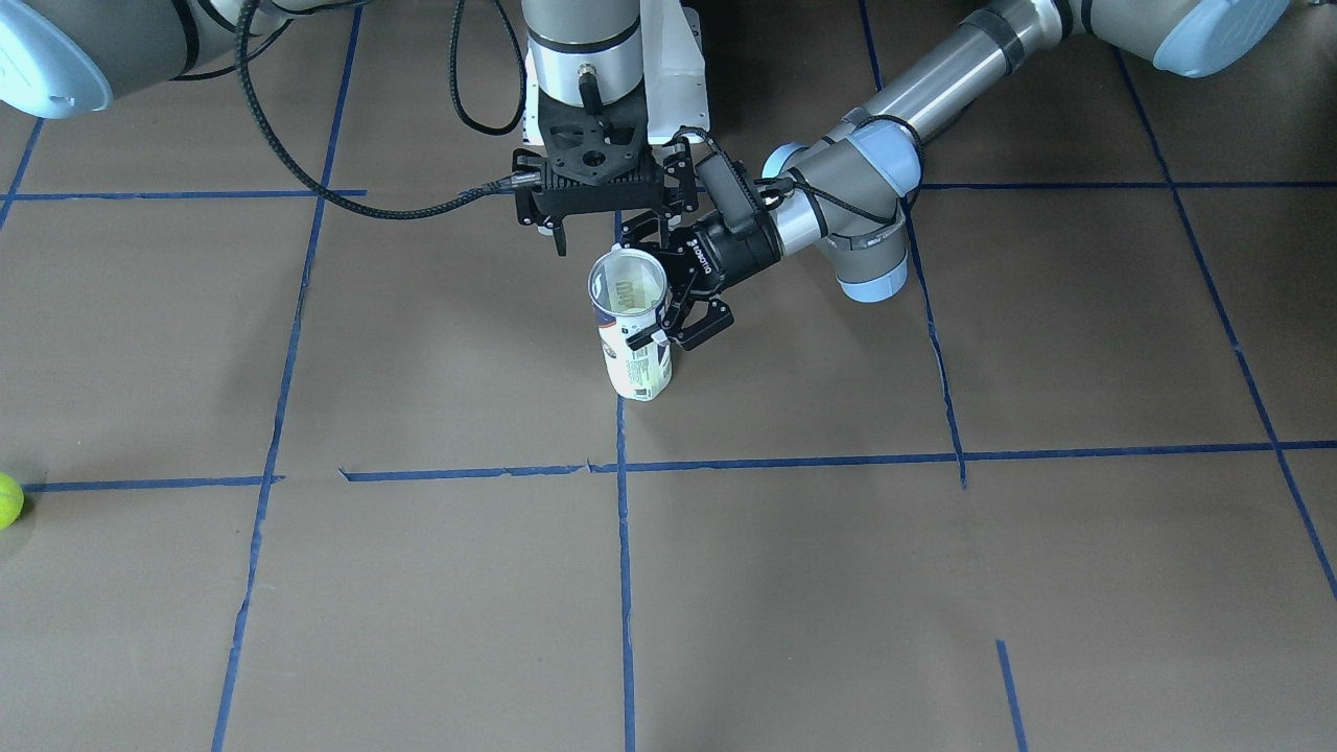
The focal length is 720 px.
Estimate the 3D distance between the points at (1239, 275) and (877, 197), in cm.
65.9
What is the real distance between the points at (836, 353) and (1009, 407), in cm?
22.0
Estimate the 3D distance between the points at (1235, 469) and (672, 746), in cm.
74.4
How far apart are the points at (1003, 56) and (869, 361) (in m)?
0.371
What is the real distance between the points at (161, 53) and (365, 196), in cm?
33.7
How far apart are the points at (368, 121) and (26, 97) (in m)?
0.468
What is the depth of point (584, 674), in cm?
74.7
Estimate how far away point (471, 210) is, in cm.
96.4
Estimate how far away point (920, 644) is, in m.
0.771
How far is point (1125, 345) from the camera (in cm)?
92.9
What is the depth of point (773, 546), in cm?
80.5
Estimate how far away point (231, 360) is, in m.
0.871
